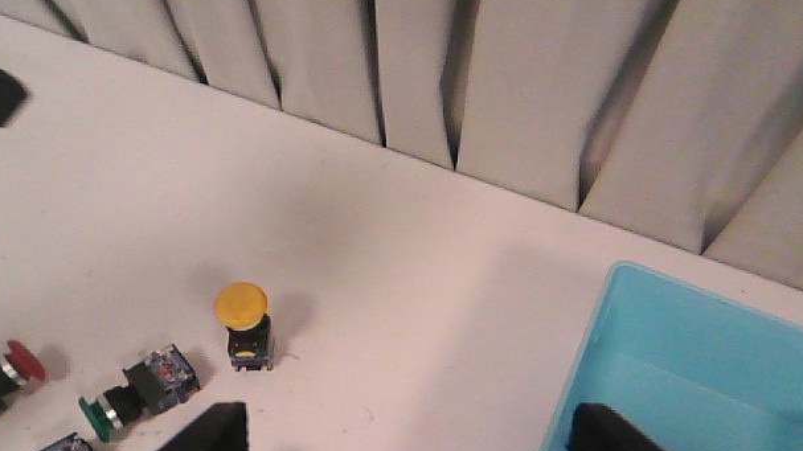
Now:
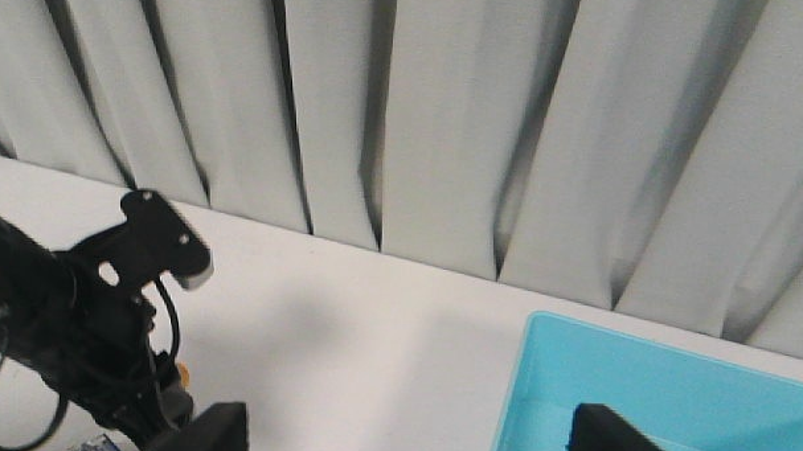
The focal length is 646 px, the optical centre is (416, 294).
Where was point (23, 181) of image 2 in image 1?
[95, 69]
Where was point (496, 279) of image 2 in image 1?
[577, 210]
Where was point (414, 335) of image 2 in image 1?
[484, 265]
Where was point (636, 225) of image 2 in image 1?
[745, 167]
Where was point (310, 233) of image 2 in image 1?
[383, 145]
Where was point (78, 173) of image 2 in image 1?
[149, 63]
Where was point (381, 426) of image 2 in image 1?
[443, 359]
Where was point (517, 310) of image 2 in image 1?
[598, 247]
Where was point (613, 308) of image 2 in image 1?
[702, 252]
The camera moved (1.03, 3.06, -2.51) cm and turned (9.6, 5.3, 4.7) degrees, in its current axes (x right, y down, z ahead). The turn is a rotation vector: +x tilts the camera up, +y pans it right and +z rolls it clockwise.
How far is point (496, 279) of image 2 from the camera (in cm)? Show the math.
Match in image 1: (577, 210)
Lens distortion: small
With the camera's turn undone = (577, 210) rotated by (-9.6, -5.3, -4.7) degrees = (511, 309)
Parallax in y = 309 - 279 = 30 px
Pixels from centre = 309 - 294 = 15 px
Depth = (focal length * move down - pixels from centre * move ahead) / parallax = (646 * 3.06 - 15 * (-2.51)) / 30 = (1976.76 - (-37.65)) / 30 = 2014.41 / 30 = 67.1 cm
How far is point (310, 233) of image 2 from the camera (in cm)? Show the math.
Match in image 1: (383, 145)
Lens distortion: small
With the camera's turn undone = (383, 145) rotated by (-9.6, -5.3, -4.7) degrees = (316, 260)
Parallax in y = 260 - 233 = 27 px
Pixels from centre = 260 - 294 = -34 px
Depth = (focal length * move down - pixels from centre * move ahead) / parallax = (646 * 3.06 - (-34) * (-2.51)) / 27 = (1976.76 - 85.34) / 27 = 1891.42 / 27 = 70.1 cm
